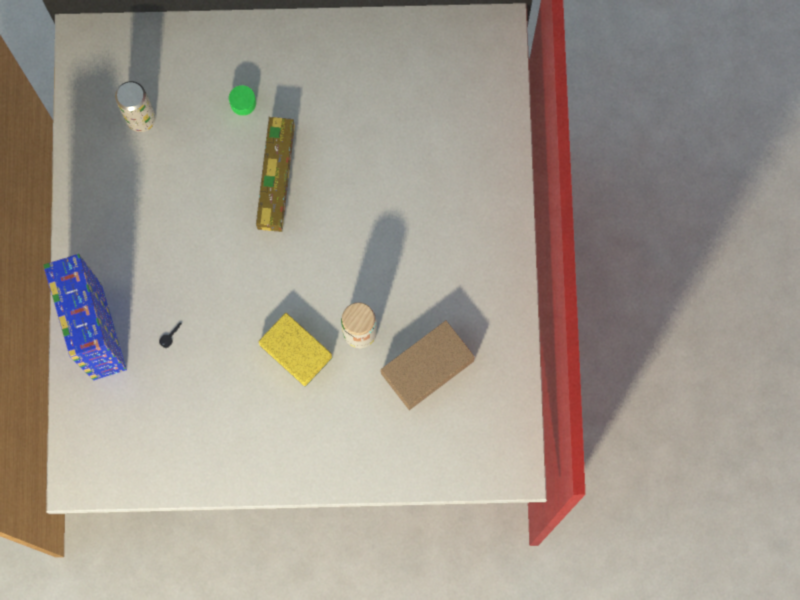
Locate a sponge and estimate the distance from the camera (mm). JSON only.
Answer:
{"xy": [295, 349], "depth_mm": 3127}

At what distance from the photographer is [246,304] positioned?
10.430 feet

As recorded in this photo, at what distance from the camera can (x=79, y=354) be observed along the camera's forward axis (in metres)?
2.93

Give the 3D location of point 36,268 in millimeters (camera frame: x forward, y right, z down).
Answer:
(3736, -750, -65)

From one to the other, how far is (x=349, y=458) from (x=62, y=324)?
548 millimetres

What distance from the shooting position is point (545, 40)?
128.19 inches

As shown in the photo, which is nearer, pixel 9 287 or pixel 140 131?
pixel 140 131

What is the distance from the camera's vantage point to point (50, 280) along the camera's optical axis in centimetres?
295.1

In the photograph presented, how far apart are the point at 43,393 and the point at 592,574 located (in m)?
1.25

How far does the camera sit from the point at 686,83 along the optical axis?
419.6cm

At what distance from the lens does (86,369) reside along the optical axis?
3.05 metres

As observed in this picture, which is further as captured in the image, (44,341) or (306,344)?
(44,341)

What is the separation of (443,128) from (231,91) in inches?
15.14

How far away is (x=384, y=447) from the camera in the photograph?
3.12 m

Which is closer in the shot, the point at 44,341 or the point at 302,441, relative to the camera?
the point at 302,441

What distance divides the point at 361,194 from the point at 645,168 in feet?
3.71

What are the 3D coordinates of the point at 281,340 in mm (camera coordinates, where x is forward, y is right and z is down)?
(3130, -205, 70)

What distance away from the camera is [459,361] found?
3.11 metres
